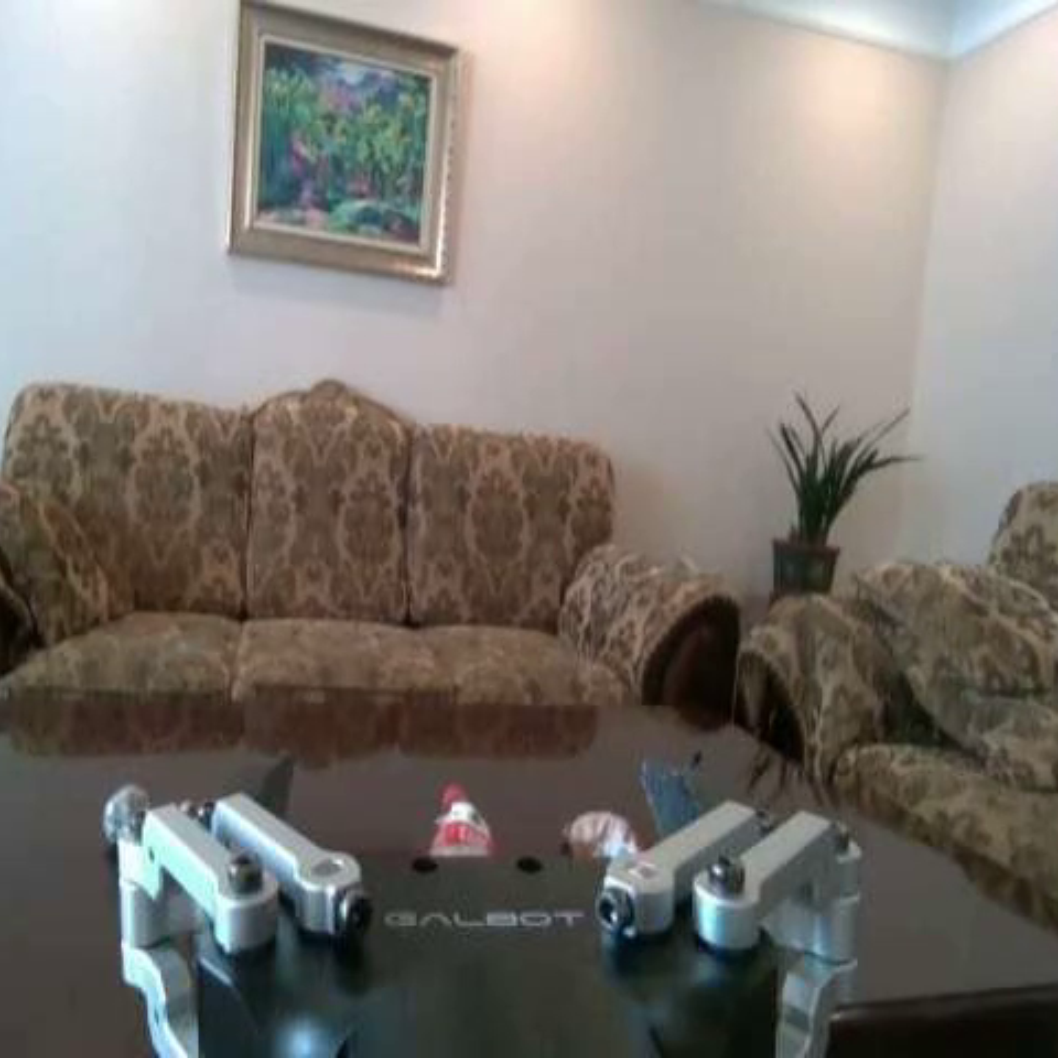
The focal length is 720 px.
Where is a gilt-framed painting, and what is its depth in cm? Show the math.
Pixel: (344, 109)
Edge pixels: (234, 136), (452, 146)
Size in the image = sqrt((452 - 234)^2 + (146 - 136)^2) = 218 px
Physical size: about 79.7 cm
Depth = focal length * physical size / size in the image = 720 * 79.7 / 218 = 263.2 cm
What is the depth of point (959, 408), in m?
3.022
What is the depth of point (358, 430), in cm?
248.2
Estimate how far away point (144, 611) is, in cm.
219.3
